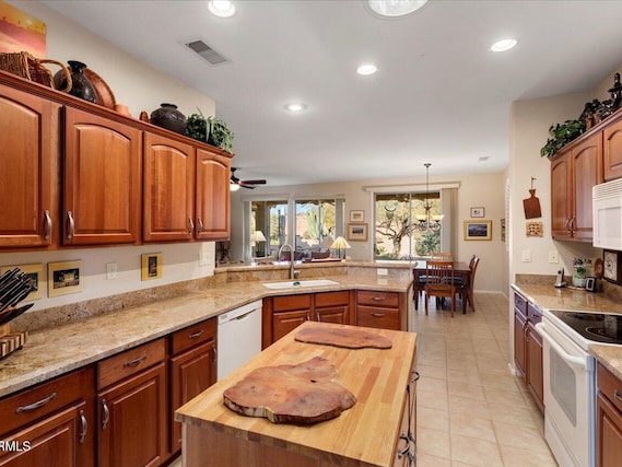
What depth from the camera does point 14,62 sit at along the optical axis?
4.84 ft

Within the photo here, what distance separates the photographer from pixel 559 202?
9.60ft

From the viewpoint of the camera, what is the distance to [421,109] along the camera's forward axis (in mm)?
3424

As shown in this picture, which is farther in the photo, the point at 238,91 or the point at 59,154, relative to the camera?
the point at 238,91

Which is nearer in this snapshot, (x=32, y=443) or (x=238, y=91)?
(x=32, y=443)

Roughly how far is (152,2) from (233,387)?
2.04 m

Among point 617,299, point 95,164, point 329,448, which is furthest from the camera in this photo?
point 617,299

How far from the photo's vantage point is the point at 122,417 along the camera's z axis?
1602 mm

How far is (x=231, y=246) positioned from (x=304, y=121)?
6.90 m

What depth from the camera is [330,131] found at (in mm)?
4242

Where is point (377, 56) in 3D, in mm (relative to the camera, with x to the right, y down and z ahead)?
(480, -1280, 2347)

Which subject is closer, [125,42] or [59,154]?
[59,154]

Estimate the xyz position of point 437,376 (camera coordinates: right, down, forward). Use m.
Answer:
(1.29, 1.46, 3.33)

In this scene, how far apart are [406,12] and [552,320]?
2.06 meters

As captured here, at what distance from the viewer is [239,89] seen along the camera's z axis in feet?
9.52

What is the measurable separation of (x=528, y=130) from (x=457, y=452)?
9.43 ft

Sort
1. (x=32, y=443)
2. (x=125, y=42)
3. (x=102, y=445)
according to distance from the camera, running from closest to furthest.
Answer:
1. (x=32, y=443)
2. (x=102, y=445)
3. (x=125, y=42)

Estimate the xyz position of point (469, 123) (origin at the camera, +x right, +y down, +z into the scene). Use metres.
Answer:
(1.86, -1.30, 3.84)

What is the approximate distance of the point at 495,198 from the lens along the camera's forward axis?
7.24 metres

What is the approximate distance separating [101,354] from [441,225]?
755 centimetres

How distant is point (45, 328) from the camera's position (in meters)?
1.76

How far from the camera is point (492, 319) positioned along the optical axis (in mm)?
5316

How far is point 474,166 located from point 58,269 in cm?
685
